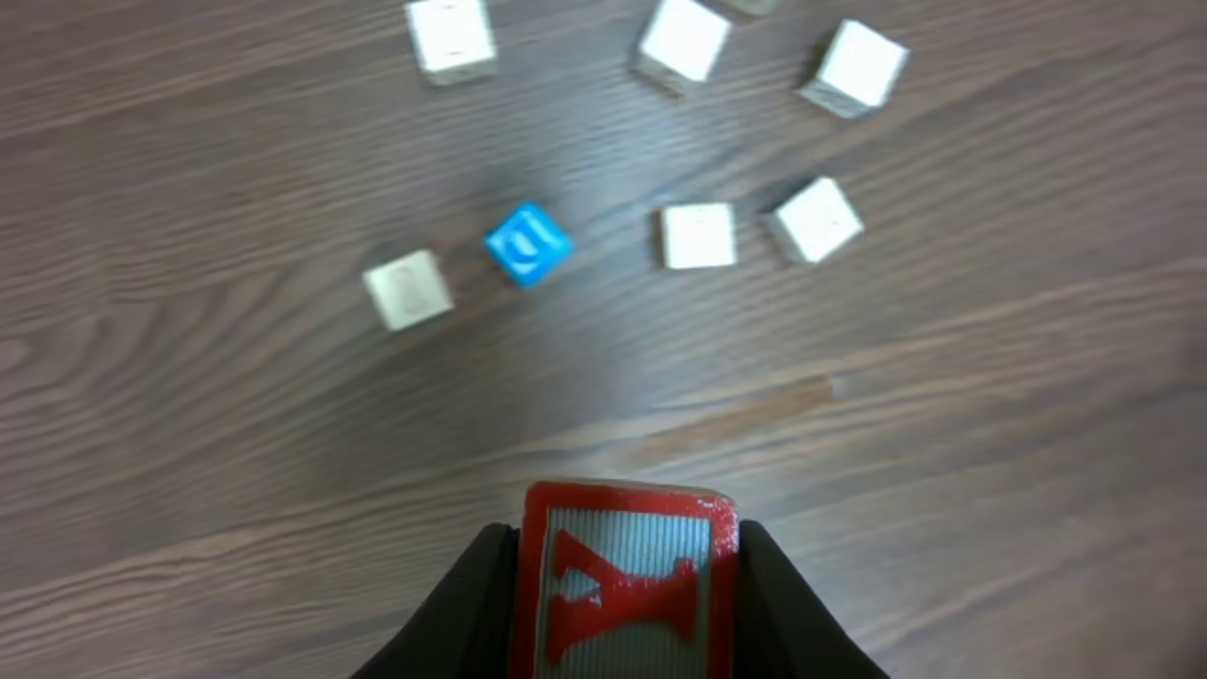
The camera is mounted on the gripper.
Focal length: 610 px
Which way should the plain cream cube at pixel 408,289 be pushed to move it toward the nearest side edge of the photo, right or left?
left

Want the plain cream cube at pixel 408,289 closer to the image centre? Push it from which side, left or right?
left

